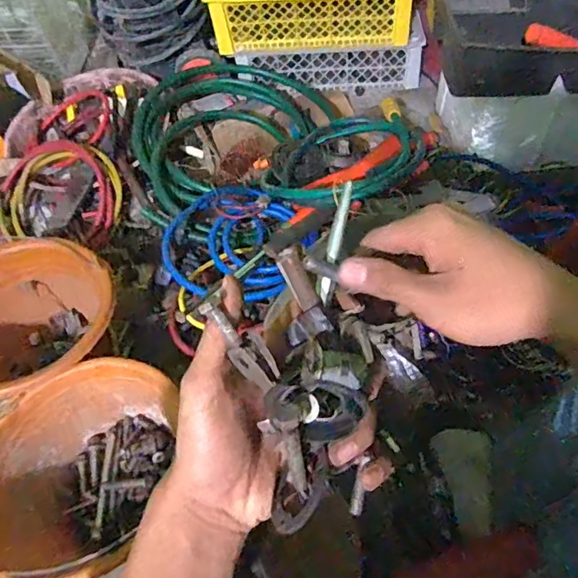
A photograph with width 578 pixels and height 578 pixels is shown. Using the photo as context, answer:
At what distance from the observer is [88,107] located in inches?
45.43

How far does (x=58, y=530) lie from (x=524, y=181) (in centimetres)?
95.8

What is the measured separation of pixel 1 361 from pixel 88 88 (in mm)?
618

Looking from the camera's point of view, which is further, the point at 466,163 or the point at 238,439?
the point at 466,163

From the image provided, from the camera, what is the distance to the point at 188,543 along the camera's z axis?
0.299m

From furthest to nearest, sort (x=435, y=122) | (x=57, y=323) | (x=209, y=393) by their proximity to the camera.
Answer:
1. (x=435, y=122)
2. (x=57, y=323)
3. (x=209, y=393)

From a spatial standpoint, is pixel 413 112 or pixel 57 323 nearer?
pixel 57 323

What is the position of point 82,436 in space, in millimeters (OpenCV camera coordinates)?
(-285, 202, 808)

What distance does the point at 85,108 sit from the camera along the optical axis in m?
1.152

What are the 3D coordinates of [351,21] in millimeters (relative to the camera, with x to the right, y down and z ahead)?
(129, -557, 985)

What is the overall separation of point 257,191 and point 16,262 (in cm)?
38.8

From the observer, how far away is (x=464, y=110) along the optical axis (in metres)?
0.889

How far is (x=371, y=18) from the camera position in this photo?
975 millimetres

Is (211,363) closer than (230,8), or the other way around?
(211,363)

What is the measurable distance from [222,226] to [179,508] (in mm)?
623

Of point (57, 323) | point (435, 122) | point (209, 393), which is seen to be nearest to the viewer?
point (209, 393)

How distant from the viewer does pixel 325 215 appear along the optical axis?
83.6cm

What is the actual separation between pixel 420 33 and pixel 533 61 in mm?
359

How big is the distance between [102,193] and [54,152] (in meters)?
0.163

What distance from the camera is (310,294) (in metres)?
0.305

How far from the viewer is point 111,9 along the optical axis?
3.355ft

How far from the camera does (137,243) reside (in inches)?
39.01

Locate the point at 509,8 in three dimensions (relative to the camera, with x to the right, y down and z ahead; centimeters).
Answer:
(35.8, -45.7, 73.2)
